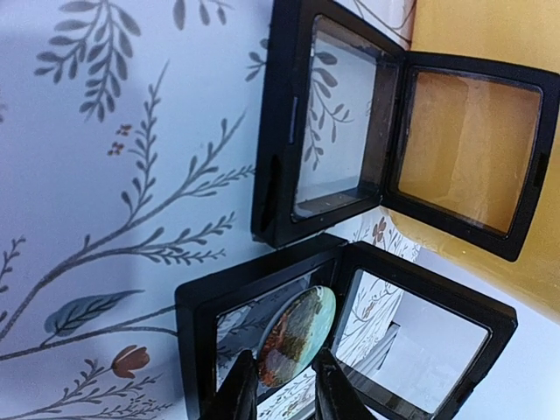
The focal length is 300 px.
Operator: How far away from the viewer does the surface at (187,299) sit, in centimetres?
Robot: About 6.8 centimetres.
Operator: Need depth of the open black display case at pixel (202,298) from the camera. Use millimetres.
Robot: Maybe 69 millimetres.
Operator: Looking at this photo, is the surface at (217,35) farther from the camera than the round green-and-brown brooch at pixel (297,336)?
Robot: no
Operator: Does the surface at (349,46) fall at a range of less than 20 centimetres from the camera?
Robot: yes
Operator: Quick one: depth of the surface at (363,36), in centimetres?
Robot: The surface at (363,36) sits about 8.0 centimetres away.
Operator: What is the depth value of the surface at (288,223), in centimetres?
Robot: Looks like 8.2 centimetres.
